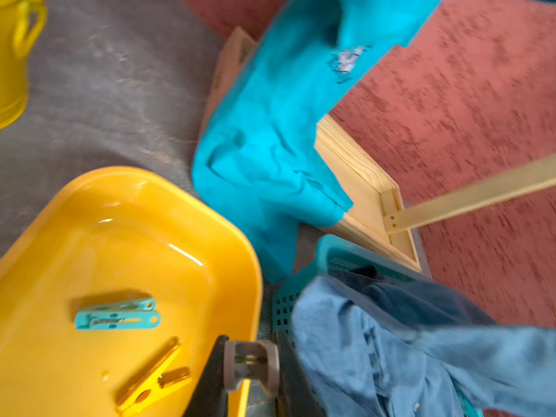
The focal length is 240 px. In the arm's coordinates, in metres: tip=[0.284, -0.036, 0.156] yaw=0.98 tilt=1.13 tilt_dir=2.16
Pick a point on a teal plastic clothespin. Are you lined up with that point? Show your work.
Teal plastic clothespin: at (117, 317)
Where the gripper would land if it went straight down: (140, 351)
Gap right in the image ≈ -0.025 m
Gap up in the image ≈ 0.019 m
Image right, in the arm's axes = (cos(yaw), sin(yaw)) = (cos(0.98), sin(0.98)) = (0.557, 0.830)
Image up, in the arm's axes = (-sin(yaw), cos(yaw)) = (-0.830, 0.557)
Move = gap right * image right + gap up * image up = -0.025 * (0.557, 0.830) + 0.019 * (-0.830, 0.557) = (-0.030, -0.010) m
New position = tip + move = (0.284, -0.036) + (-0.030, -0.010) = (0.254, -0.046) m
Distance to move = sqrt((-0.030)^2 + (-0.010)^2) = 0.032 m
Lined up (within 0.02 m)? 0.032 >= 0.02, so no
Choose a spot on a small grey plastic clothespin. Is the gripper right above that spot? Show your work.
Small grey plastic clothespin: at (251, 362)
Where the gripper would land if it went straight down: (140, 351)
Gap right in the image ≈ -0.012 m (as if seen from straight overhead; perspective puts the point's pixel right of the landing spot)
Gap up in the image ≈ -0.006 m
Image right, in the arm's axes = (cos(yaw), sin(yaw)) = (cos(0.98), sin(0.98)) = (0.557, 0.830)
Image up, in the arm's axes = (-sin(yaw), cos(yaw)) = (-0.830, 0.557)
Move = gap right * image right + gap up * image up = -0.012 * (0.557, 0.830) + (-0.006) * (-0.830, 0.557) = (-0.002, -0.013) m
New position = tip + move = (0.284, -0.036) + (-0.002, -0.013) = (0.282, -0.049) m
Distance to move = sqrt((-0.002)^2 + (-0.013)^2) = 0.013 m
Lined up (within 0.02 m)? 0.013 < 0.02, so yes
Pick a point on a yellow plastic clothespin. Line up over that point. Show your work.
Yellow plastic clothespin: at (152, 382)
Where the gripper would land if it went straight down: (140, 351)
Gap right in the image ≈ 0.012 m
Gap up in the image ≈ -0.020 m
Image right, in the arm's axes = (cos(yaw), sin(yaw)) = (cos(0.98), sin(0.98)) = (0.557, 0.830)
Image up, in the arm's axes = (-sin(yaw), cos(yaw)) = (-0.830, 0.557)
Move = gap right * image right + gap up * image up = 0.012 * (0.557, 0.830) + (-0.020) * (-0.830, 0.557) = (0.023, -0.001) m
New position = tip + move = (0.284, -0.036) + (0.023, -0.001) = (0.307, -0.037) m
Distance to move = sqrt(0.023^2 + (-0.001)^2) = 0.023 m
Lined up before the move (within 0.02 m)? 0.023 >= 0.02, so no
